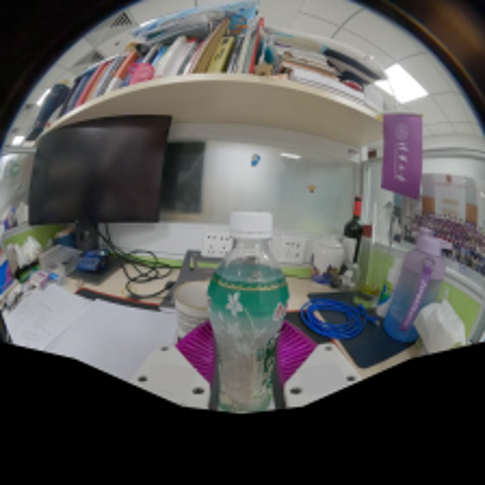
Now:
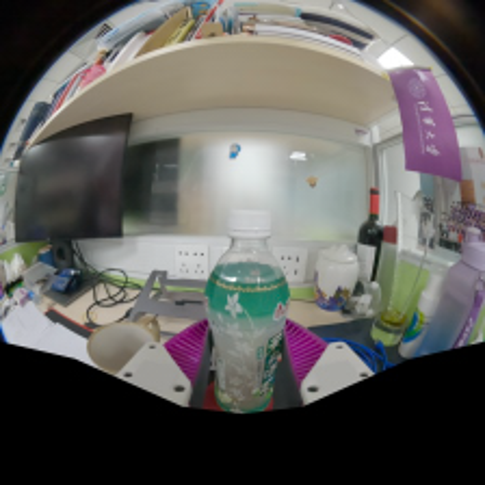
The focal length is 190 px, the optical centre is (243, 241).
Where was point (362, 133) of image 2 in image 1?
[354, 152]
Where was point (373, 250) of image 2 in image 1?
[354, 241]
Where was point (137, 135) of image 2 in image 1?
[174, 135]
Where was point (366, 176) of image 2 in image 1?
[353, 186]
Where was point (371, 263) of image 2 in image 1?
[353, 249]
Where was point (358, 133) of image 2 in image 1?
[350, 152]
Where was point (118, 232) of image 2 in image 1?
[155, 218]
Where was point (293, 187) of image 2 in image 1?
[297, 191]
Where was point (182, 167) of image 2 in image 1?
[210, 167]
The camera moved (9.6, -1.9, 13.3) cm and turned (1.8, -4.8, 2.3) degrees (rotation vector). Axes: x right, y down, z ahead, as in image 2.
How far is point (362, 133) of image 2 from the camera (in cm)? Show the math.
In image 1: (354, 152)
Lens distortion: too large to triangulate
Estimated depth ≈ 38.2 cm
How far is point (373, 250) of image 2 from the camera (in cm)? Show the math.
In image 1: (354, 241)
Lens distortion: too large to triangulate
Estimated depth ≈ 36.1 cm
